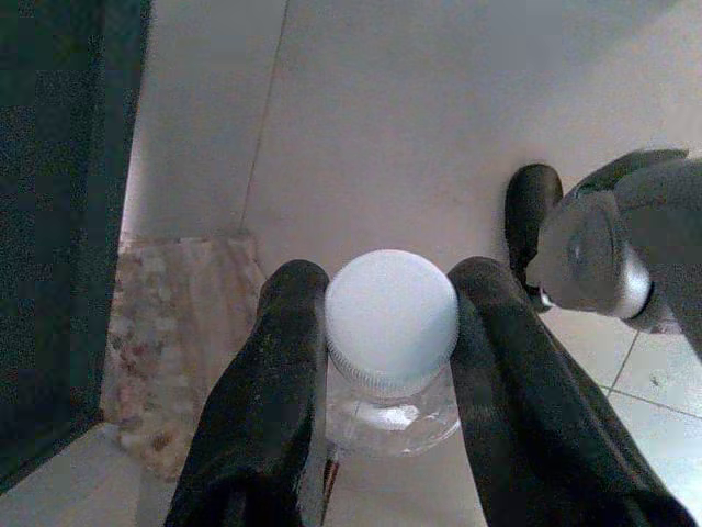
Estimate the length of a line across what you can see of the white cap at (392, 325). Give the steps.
True size: about 2.8 cm
Edge pixels: (392, 250), (392, 396)
Size in the image = 396 - 250 = 146 px
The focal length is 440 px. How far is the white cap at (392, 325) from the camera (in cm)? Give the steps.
Distance = focal length * true size / size in the image = 440 * 2.8 / 146 = 8.4 cm
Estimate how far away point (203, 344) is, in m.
0.664
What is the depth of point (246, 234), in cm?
63.9
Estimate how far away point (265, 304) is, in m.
0.082
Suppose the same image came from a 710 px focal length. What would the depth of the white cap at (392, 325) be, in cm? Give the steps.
Distance = focal length * true size / size in the image = 710 * 2.8 / 146 = 13.6 cm
